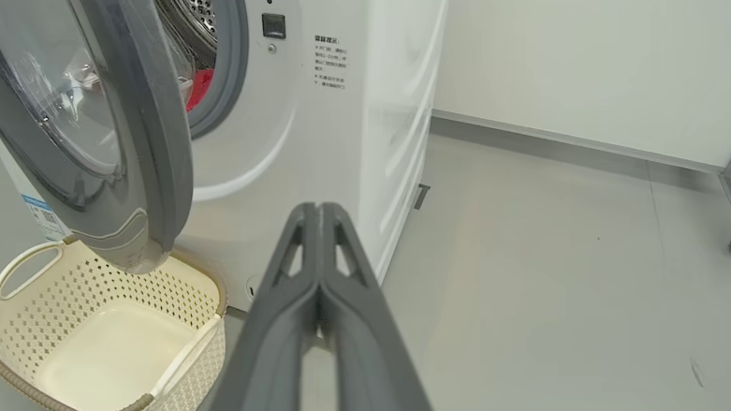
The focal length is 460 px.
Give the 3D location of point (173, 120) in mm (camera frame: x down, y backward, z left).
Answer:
(-51, -262, 115)

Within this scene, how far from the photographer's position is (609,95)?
0.904m

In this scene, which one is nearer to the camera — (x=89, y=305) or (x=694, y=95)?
(x=89, y=305)

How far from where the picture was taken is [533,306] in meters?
0.744

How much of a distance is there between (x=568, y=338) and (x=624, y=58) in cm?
49.7

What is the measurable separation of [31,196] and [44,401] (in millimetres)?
368

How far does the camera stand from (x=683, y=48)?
0.824m

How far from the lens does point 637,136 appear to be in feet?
3.078

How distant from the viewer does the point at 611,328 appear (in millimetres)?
723

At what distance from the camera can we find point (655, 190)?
0.995 m

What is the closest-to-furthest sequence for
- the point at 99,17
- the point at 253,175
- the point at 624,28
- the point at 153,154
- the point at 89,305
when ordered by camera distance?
the point at 99,17
the point at 153,154
the point at 253,175
the point at 89,305
the point at 624,28

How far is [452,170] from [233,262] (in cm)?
56.8

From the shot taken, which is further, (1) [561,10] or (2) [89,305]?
(1) [561,10]

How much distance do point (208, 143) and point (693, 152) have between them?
89.3 cm

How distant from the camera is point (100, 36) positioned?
0.723 feet

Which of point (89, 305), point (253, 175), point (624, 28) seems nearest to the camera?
point (253, 175)

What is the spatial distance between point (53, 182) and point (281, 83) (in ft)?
0.960

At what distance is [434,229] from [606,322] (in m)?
0.297

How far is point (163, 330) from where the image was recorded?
0.638 m

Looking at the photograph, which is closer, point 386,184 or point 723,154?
point 386,184

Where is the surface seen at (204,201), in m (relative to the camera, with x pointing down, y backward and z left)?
(-0.005, -0.533, 0.194)

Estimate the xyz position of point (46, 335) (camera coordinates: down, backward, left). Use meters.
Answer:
(0.181, -0.575, 0.440)

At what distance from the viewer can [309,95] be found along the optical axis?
41.4cm
